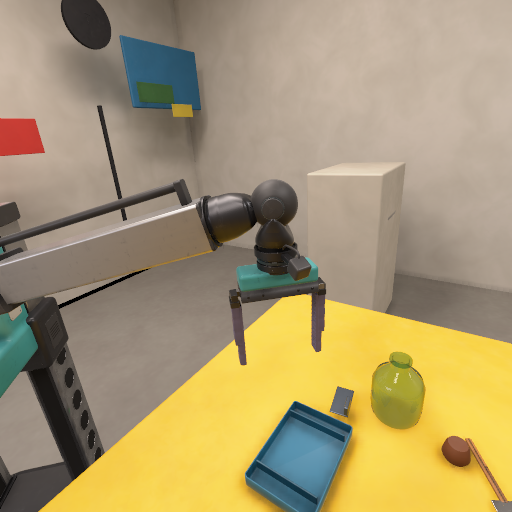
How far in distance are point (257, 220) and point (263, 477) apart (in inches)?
21.03

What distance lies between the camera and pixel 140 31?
342.4 cm

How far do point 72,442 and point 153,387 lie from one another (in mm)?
949

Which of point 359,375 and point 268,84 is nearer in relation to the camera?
point 359,375

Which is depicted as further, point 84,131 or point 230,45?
point 230,45

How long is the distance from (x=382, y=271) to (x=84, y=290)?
299.5cm

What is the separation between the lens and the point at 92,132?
3.16 meters

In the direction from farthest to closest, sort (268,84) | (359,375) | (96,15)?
(268,84) > (96,15) > (359,375)

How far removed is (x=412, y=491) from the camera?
0.59m

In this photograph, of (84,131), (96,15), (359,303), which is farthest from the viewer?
(84,131)

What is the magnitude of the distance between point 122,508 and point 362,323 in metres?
0.86

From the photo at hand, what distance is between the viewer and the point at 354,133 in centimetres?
305.5

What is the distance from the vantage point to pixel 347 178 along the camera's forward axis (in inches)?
76.81

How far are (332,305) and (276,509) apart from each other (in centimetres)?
77.0

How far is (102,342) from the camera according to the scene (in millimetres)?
2481

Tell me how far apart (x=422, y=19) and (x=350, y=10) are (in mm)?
624

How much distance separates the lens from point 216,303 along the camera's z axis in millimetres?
2946

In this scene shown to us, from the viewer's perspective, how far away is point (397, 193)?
2.26 metres

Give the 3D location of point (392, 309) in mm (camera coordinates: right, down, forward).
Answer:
(1168, 458, 2642)

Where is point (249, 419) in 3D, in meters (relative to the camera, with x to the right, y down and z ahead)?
(-0.016, 0.407, 0.769)

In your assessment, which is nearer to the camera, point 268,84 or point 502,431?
point 502,431

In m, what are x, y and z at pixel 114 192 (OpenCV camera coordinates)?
(-1.584, -0.711, 3.455)

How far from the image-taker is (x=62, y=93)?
288.8 cm
